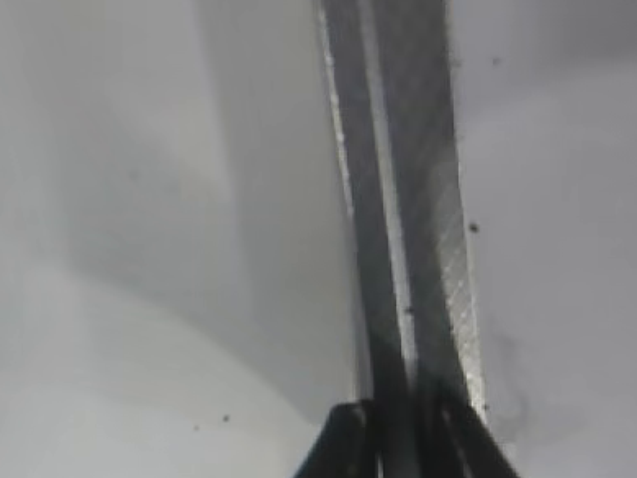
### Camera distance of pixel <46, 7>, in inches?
4.9 in, roughly.

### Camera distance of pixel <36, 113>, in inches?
5.1 in, roughly.

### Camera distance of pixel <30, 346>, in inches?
5.6 in, roughly.

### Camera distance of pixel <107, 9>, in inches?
4.9 in, roughly.

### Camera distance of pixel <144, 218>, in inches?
5.3 in, roughly.

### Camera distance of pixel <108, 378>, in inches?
5.6 in, roughly.

